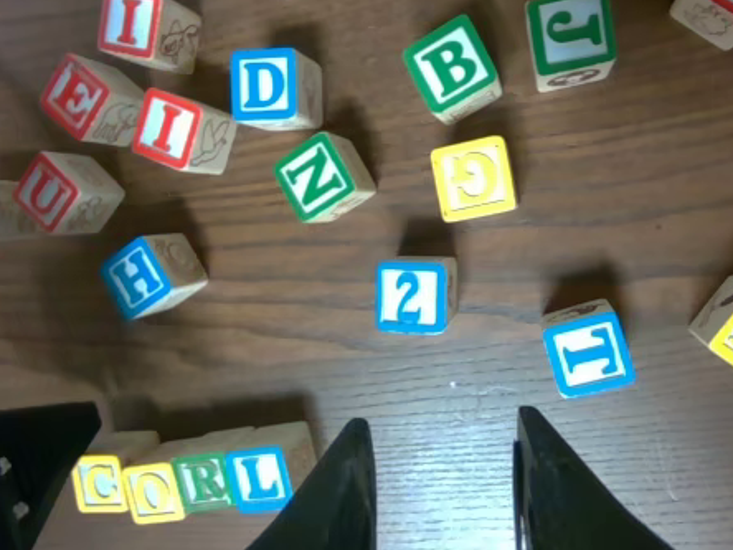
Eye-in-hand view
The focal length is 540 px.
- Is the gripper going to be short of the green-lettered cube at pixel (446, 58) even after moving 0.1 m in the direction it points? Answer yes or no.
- Yes
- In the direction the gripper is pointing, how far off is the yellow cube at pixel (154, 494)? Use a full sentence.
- Along where the gripper points, the separation between its tips and the yellow cube at pixel (154, 494) is 0.116 m.
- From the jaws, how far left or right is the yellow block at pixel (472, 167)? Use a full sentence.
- The lateral offset of the yellow block at pixel (472, 167) from the gripper fingertips is 0.017 m right.
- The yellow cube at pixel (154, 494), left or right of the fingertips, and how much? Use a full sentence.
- Lining my fingers up with the yellow cube at pixel (154, 494) takes a sideways move of 0.135 m left.
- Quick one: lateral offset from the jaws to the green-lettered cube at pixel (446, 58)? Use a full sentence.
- To line the gripper up with the green-lettered cube at pixel (446, 58), it needs to move 0.006 m right.
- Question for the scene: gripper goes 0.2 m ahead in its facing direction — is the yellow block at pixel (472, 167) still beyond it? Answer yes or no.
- No
